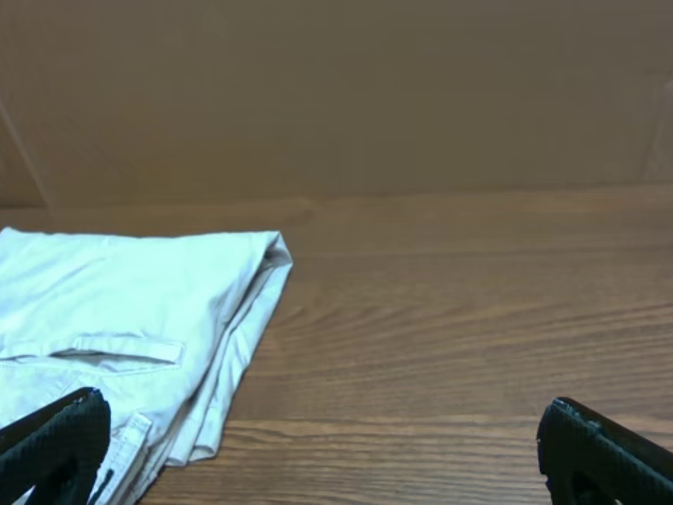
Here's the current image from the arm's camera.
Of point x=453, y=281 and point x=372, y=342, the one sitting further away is point x=453, y=281.
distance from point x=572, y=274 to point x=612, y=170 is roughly 247 mm
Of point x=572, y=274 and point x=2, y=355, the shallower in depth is point x=2, y=355.
